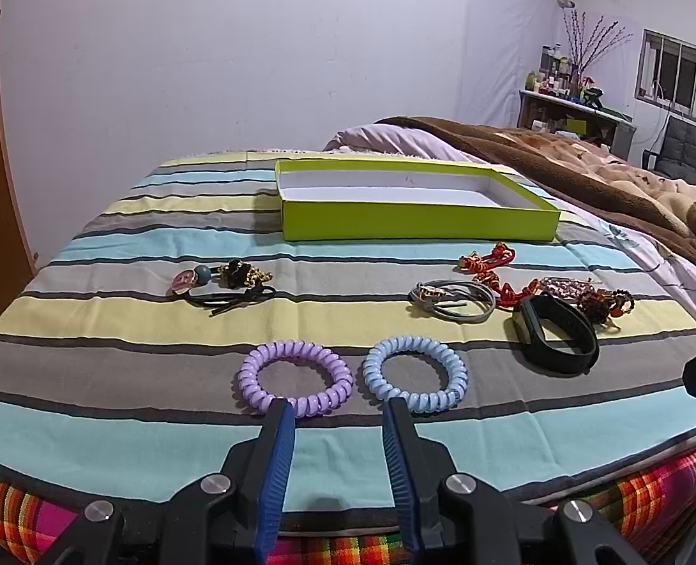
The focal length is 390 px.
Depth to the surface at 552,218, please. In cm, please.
around 36.1 cm

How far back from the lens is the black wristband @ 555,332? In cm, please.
around 24.0 cm

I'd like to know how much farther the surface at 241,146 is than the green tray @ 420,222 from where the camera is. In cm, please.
around 106.2 cm

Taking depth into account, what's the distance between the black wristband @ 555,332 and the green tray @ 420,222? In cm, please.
around 15.0 cm

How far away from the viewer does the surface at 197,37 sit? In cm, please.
around 109.1 cm

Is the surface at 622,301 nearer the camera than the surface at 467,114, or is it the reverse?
the surface at 622,301

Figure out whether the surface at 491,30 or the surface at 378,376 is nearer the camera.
the surface at 378,376

